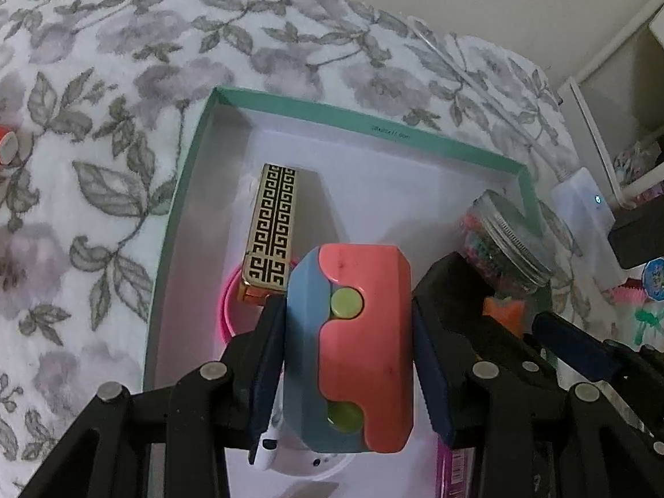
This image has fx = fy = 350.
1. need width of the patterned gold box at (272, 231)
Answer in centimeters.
2.0 centimeters
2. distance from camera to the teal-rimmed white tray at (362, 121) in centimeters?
21.5 centimeters
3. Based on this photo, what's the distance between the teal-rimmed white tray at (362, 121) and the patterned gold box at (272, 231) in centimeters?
9.7 centimeters
